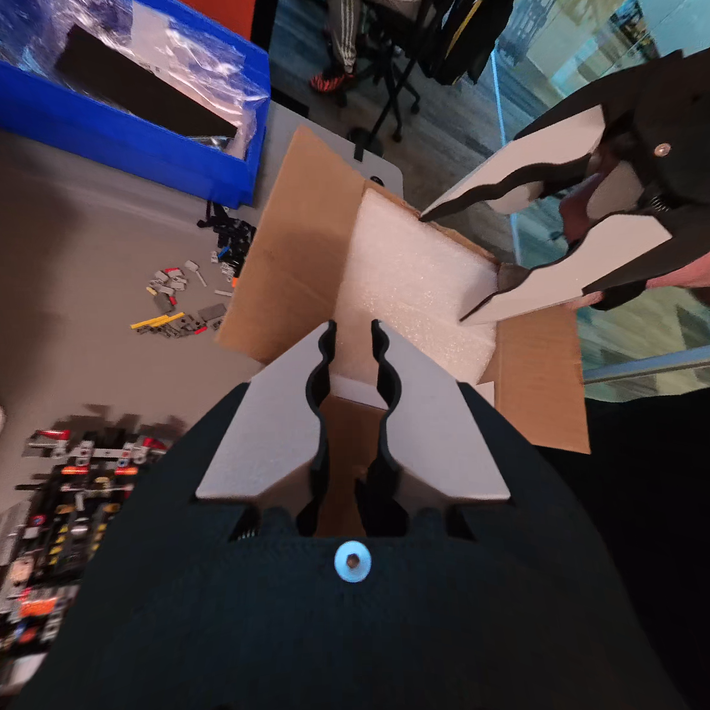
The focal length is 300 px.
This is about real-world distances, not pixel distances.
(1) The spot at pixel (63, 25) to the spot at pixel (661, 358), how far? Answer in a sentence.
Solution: As the crow flies, the spot at pixel (63, 25) to the spot at pixel (661, 358) is 201.0 centimeters.
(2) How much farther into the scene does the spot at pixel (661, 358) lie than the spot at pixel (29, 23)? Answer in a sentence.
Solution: Along the optical axis, the spot at pixel (661, 358) is offset behind the spot at pixel (29, 23) by 99.2 centimeters.
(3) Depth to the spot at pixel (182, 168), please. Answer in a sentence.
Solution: Looking through the camera, the spot at pixel (182, 168) is about 38.0 centimeters away.
